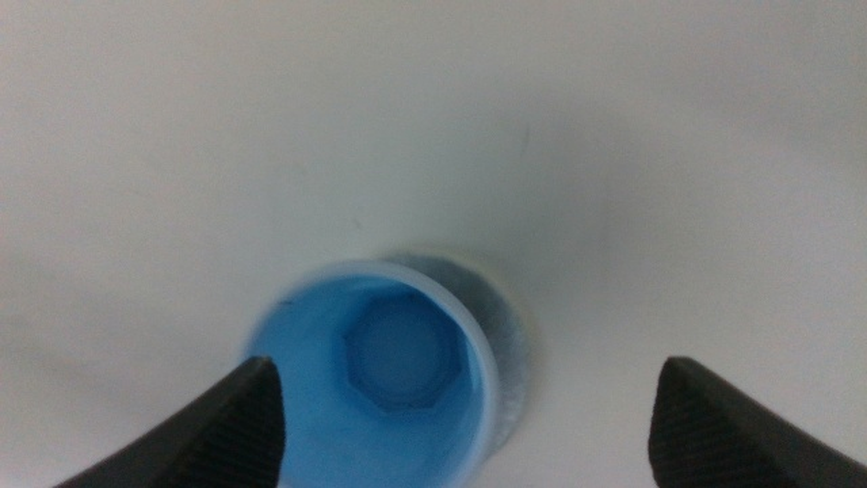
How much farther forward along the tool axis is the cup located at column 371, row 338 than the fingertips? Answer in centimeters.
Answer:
10.7
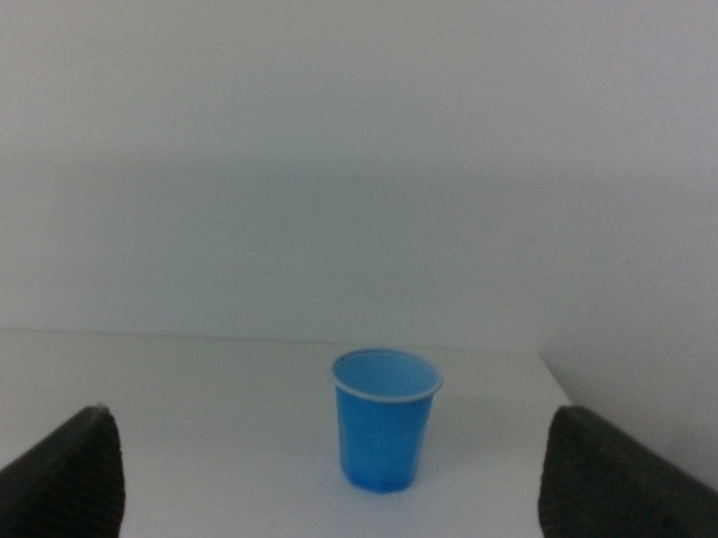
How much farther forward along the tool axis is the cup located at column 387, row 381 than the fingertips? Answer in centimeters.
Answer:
31.3
